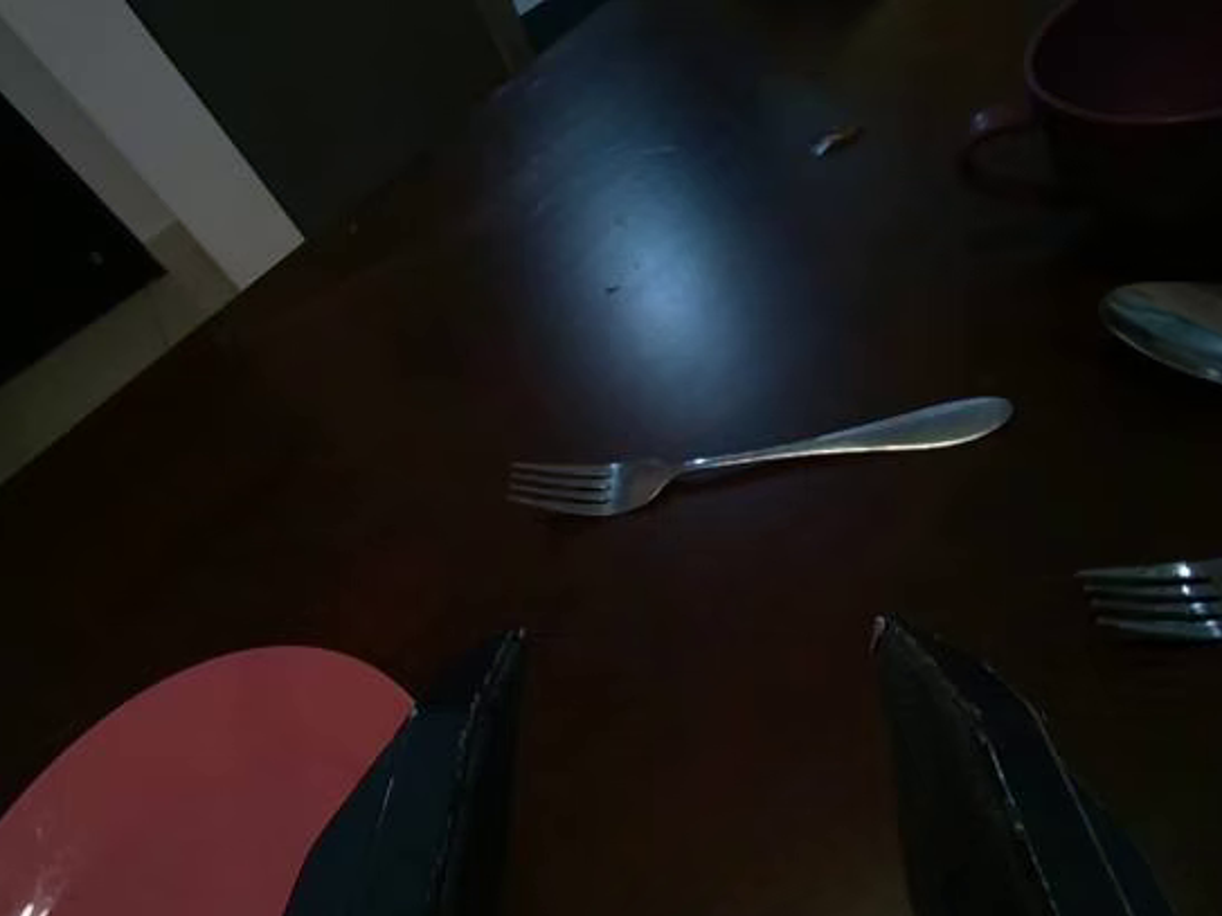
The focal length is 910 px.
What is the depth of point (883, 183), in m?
0.377
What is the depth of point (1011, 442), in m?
0.274
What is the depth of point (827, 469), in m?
0.296
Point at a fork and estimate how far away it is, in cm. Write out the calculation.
Location: (606, 489)
Edges: (509, 496), (997, 427)
Size in pixels = √((997 − 509)² + (496 − 427)²) = 493 px
Actual size ≈ 17.2 cm
Distance from the camera = focal length × actual size ÷ size in pixels = 910 × 17.2 ÷ 493 = 31.7 cm
